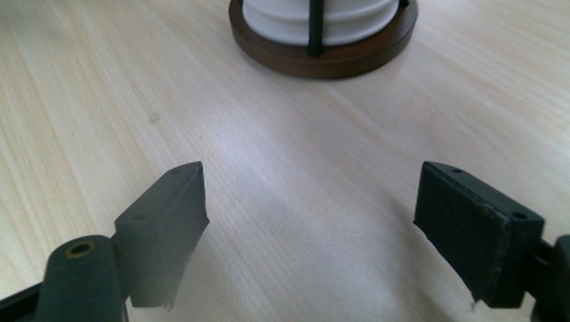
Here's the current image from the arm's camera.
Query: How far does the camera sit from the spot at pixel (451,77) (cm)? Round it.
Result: Looking through the camera, the spot at pixel (451,77) is about 15 cm away.
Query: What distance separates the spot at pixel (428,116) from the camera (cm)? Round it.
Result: From the lens, the spot at pixel (428,116) is about 14 cm away.
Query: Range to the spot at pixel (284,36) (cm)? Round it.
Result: The distance between the camera and the spot at pixel (284,36) comes out to 15 cm.
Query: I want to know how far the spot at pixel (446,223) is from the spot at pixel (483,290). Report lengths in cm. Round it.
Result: From the spot at pixel (446,223) to the spot at pixel (483,290) it is 2 cm.
